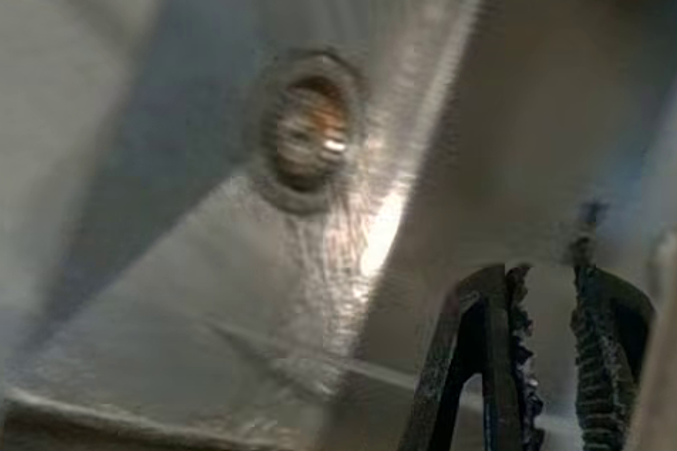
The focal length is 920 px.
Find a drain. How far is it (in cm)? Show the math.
Pixel: (305, 127)
Edges: (304, 211), (309, 53)
Apparent span = √((309 − 304)² + (211 − 53)²) = 158 px
True span ≈ 11.2 cm
Distance from the camera = focal length × true span ÷ apparent span = 920 × 11.2 ÷ 158 = 65.2 cm
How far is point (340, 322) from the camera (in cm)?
72.9
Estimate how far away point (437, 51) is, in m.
0.736
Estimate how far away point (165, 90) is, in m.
0.564
